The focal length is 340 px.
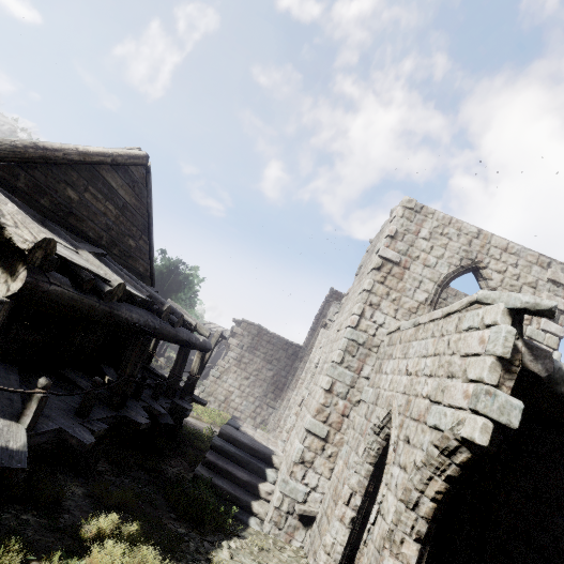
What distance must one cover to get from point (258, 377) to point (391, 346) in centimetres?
1600

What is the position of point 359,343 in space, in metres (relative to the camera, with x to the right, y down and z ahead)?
(2.36, 1.85, 10.70)

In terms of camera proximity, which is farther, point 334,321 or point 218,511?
point 334,321

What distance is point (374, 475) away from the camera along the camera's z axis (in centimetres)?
808

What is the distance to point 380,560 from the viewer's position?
534 cm

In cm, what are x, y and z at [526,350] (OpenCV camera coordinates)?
(348, 96, 503)

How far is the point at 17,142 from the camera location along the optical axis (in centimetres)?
604

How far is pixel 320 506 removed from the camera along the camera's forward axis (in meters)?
9.63

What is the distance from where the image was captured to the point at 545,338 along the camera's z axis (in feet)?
35.5

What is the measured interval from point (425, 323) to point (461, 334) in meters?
1.93

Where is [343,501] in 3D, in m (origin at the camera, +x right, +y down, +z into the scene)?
(1.37, 4.91, 8.04)

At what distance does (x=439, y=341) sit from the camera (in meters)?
6.85

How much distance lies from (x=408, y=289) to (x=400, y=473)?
246 inches

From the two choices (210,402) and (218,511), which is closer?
(218,511)

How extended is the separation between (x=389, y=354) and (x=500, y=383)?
15.9 feet

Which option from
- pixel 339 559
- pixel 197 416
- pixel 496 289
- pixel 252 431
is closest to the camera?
pixel 339 559

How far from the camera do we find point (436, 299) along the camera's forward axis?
1104 centimetres

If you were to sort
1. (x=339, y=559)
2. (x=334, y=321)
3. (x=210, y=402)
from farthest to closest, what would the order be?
(x=210, y=402)
(x=334, y=321)
(x=339, y=559)

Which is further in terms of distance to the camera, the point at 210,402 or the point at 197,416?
the point at 210,402

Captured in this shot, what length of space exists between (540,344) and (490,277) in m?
2.40

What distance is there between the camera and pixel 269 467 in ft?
38.2

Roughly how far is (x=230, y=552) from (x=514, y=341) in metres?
6.36

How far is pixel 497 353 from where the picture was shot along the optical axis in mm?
4837
